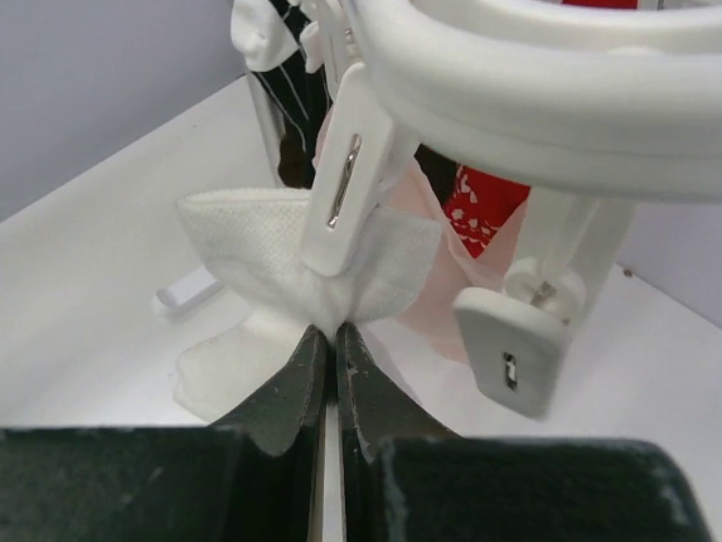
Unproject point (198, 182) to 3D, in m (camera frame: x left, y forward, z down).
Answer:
(0.218, 0.654, -0.119)

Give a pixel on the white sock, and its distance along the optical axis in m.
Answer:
[252, 253], 0.135 m

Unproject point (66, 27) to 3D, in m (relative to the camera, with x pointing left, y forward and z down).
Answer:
(0.381, 0.618, -0.315)

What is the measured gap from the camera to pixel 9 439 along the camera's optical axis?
0.109ft

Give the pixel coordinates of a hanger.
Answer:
(548,83)

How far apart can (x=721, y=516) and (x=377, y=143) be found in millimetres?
476

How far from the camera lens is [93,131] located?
2.377ft

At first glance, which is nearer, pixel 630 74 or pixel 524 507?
pixel 524 507

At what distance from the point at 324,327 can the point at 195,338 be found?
42.2 centimetres

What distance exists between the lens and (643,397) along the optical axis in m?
0.463

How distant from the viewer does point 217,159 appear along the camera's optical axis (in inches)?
26.66

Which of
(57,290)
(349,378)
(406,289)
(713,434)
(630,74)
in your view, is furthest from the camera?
(57,290)

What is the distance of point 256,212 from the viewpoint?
0.424 feet

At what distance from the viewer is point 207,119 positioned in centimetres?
72.8

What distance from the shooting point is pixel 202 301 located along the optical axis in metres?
0.548

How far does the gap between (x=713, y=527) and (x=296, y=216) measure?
0.464m

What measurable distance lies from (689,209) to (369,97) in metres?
0.459

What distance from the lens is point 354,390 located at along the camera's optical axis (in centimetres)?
9.4

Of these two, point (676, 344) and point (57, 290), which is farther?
point (57, 290)
